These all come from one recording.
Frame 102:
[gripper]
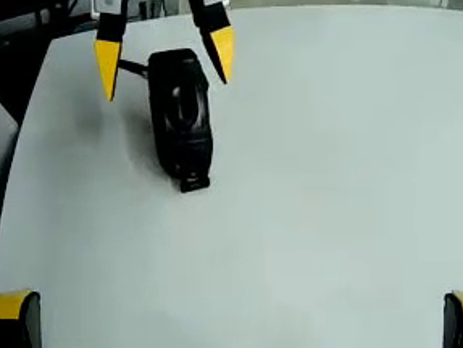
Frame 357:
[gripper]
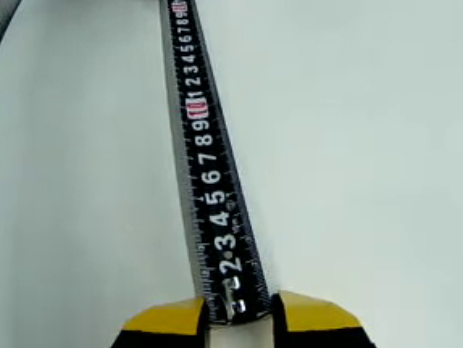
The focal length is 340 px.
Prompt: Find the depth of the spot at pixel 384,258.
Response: 5.4 inches

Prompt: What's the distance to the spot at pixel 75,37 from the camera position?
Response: 9.1 inches

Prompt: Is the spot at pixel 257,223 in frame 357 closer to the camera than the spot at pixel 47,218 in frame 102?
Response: Yes

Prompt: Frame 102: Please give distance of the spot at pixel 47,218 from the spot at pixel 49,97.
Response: 7.9 inches

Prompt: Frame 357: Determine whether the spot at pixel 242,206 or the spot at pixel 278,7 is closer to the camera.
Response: The spot at pixel 242,206

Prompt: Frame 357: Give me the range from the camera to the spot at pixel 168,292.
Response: 5.4 inches

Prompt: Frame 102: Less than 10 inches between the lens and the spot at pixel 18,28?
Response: No

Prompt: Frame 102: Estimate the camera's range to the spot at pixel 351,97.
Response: 14.8 inches

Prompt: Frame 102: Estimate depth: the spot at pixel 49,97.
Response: 14.7 inches

